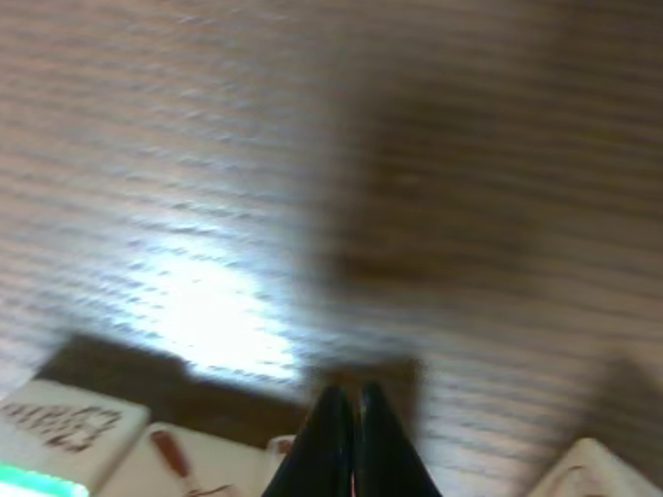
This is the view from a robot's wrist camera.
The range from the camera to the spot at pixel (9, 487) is 10.3 centimeters.
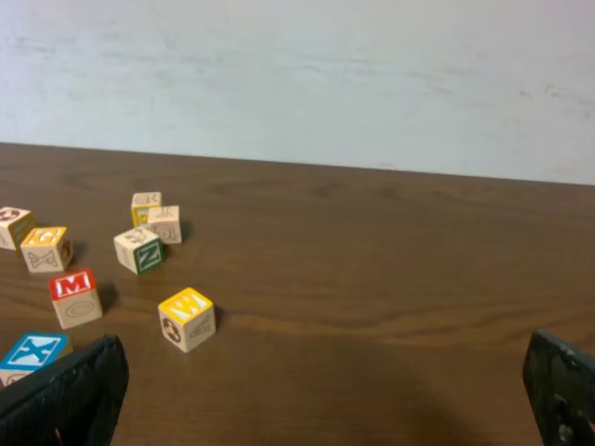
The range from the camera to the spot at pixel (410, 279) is 38.7 centimeters.
